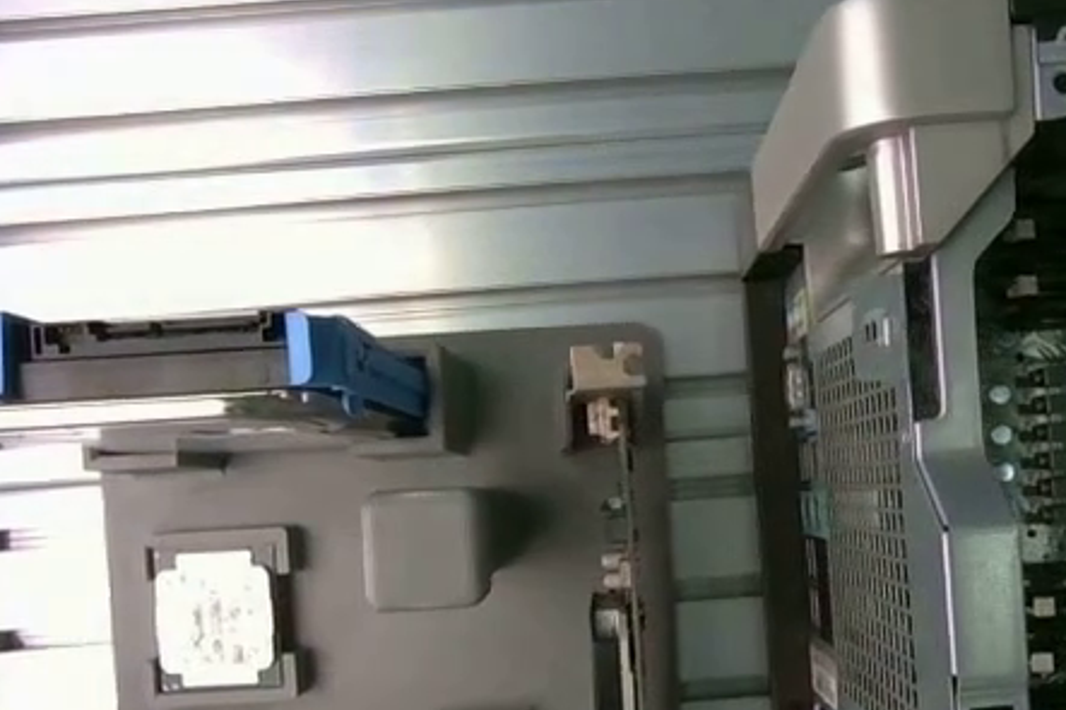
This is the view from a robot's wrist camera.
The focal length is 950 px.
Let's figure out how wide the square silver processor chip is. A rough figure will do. 5 centimetres
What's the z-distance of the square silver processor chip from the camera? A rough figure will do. 35 centimetres
